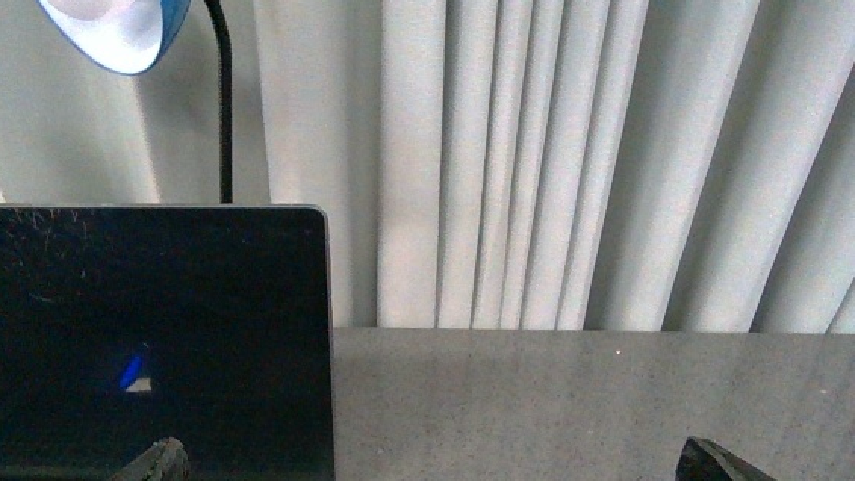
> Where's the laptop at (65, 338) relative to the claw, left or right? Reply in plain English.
Left, that's it.
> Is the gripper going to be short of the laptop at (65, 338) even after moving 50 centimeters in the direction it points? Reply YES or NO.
NO
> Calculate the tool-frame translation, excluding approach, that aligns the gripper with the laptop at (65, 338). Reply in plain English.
The gripper should go 19.8 centimeters left and 12.5 centimeters down.
